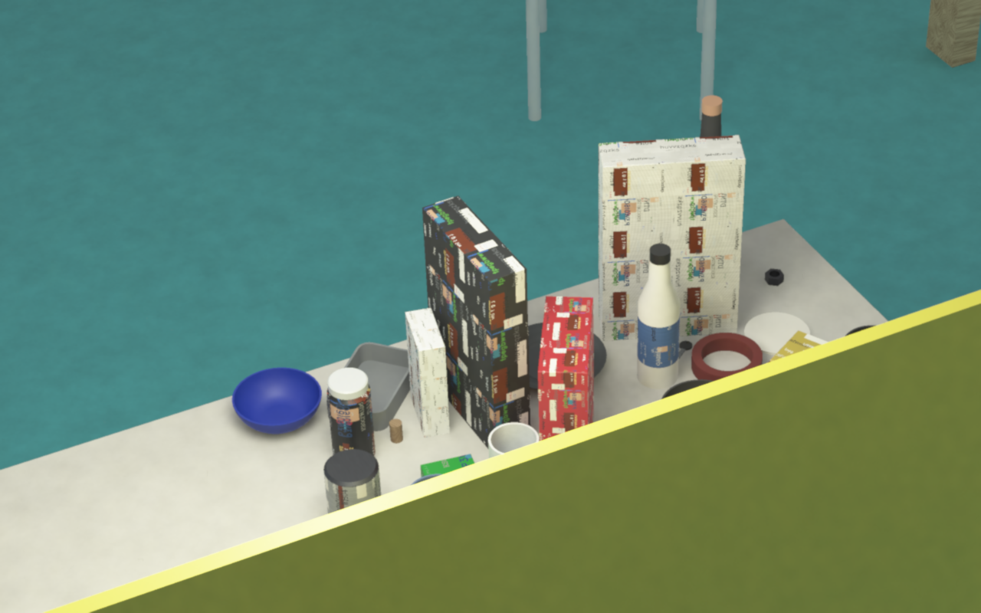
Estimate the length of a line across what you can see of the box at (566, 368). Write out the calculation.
Real span: about 7.2 cm
Endpoints: (538, 368), (592, 368)
Span in the image = 592 - 538 = 54 px
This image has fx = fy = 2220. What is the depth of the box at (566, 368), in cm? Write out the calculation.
Distance = focal length * real span / span in the image = 2220 * 7.2 / 54 = 296.0 cm
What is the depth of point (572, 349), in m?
2.978
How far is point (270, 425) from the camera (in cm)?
313.9
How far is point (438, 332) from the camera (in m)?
3.105
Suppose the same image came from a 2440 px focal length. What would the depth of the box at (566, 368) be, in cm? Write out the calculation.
Distance = focal length * real span / span in the image = 2440 * 7.2 / 54 = 325.3 cm
